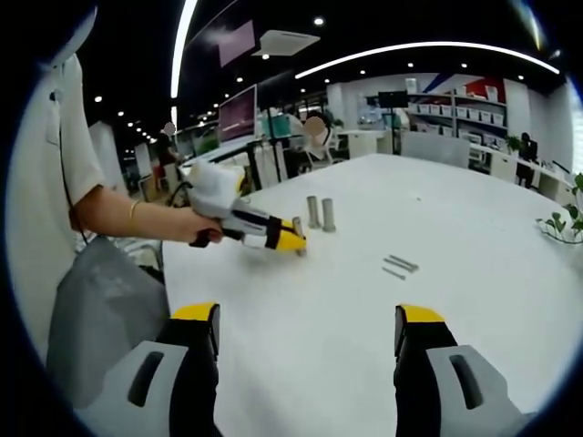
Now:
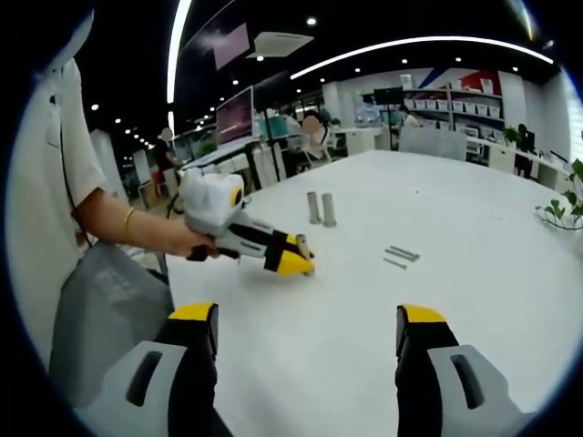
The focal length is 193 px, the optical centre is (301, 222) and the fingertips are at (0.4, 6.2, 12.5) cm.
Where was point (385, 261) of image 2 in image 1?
[384, 271]
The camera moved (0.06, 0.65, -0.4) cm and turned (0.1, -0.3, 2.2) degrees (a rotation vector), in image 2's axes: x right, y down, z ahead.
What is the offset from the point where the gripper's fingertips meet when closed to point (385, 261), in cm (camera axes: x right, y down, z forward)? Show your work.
Same point in image 1: (384, 271)
Lens distortion: small
With the camera's turn undone = (384, 271) rotated by (-0.1, 0.3, -2.2) degrees = (387, 268)
Shift in y = 268 - 261 = 7 px, too small to triangulate
Depth by eye ≈ 26.0 cm
Right of the camera ≈ 12.4 cm
Down from the camera ≈ 5.8 cm
Offset = (right, down, depth) - fingertips = (12.4, 5.8, 26.0) - (0.4, 6.2, 12.5) = (12.0, -0.4, 13.5) cm
Is that point where the fingertips would close? no
